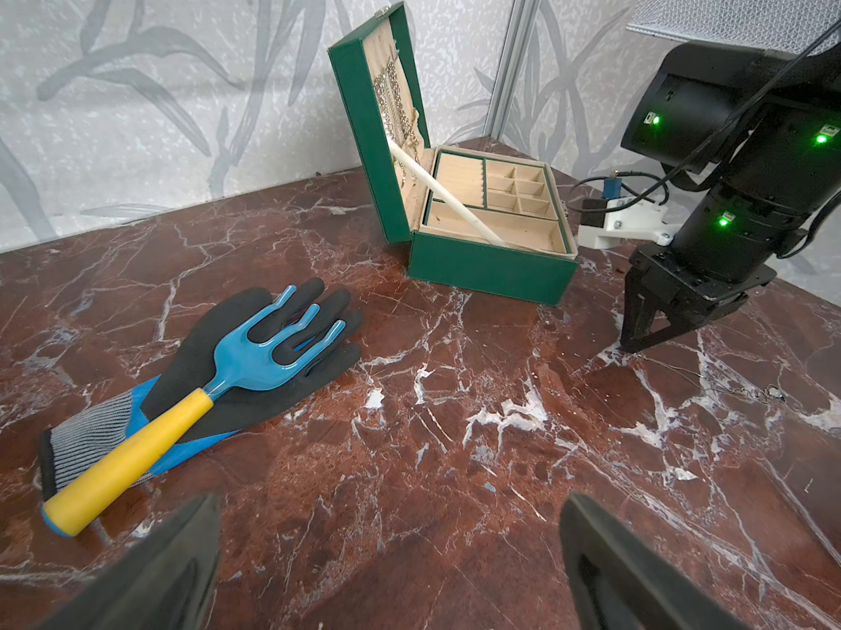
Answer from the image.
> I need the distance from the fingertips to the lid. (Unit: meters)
0.297 m
